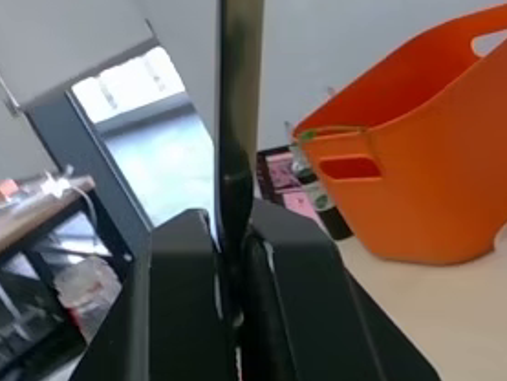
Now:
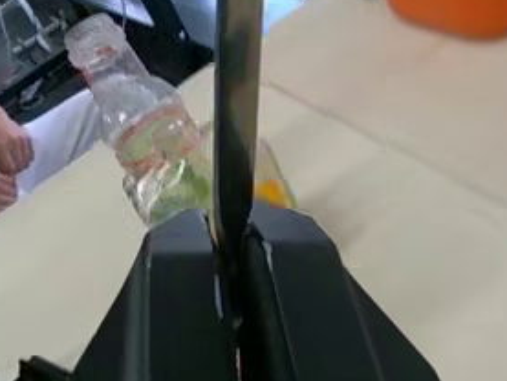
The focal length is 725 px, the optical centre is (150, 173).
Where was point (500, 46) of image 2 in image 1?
[473, 268]
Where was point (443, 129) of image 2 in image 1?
[436, 348]
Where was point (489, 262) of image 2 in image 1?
out of view
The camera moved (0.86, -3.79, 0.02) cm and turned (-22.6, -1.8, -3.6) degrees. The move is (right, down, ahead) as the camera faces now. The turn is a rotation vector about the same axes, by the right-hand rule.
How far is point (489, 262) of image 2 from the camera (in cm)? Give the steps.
Same point in image 1: out of view, so can't triangulate
Estimated depth ≈ 42.6 cm
